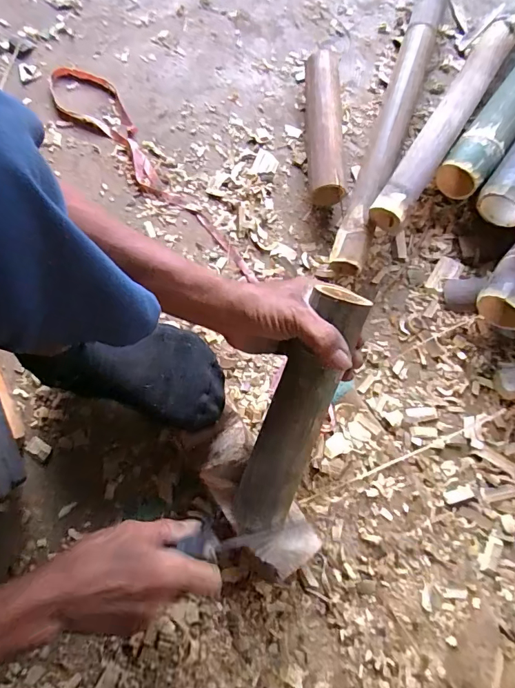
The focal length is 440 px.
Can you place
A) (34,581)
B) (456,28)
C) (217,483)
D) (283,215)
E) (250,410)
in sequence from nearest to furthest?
(34,581)
(217,483)
(250,410)
(283,215)
(456,28)

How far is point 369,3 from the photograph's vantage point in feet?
2.309

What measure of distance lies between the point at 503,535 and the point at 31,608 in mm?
490

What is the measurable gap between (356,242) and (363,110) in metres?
0.262

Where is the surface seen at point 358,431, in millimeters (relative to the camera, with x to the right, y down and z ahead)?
(122, 103, 553)

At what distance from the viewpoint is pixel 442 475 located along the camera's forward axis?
1.808 ft

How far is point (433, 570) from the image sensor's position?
525mm

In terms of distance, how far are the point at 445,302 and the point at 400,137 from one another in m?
0.237

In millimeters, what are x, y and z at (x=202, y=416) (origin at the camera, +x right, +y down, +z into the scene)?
(-62, 77, 488)

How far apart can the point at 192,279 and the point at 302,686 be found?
0.436 meters

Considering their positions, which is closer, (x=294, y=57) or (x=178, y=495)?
(x=178, y=495)

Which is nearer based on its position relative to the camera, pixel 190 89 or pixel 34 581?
pixel 34 581

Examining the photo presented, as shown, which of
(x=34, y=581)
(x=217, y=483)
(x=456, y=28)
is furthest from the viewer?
(x=456, y=28)

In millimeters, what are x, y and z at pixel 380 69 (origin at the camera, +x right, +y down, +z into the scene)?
(203, -454, 679)

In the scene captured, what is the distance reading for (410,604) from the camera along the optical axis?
1.694ft

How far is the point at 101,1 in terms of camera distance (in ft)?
2.274

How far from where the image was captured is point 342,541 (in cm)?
52.6

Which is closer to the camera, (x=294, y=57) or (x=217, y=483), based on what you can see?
(x=217, y=483)

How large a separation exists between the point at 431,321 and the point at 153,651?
0.501 metres

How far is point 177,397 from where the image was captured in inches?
19.21

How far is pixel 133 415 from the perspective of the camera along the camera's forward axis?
21.82 inches

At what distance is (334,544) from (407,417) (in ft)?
0.562

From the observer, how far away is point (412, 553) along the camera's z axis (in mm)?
527
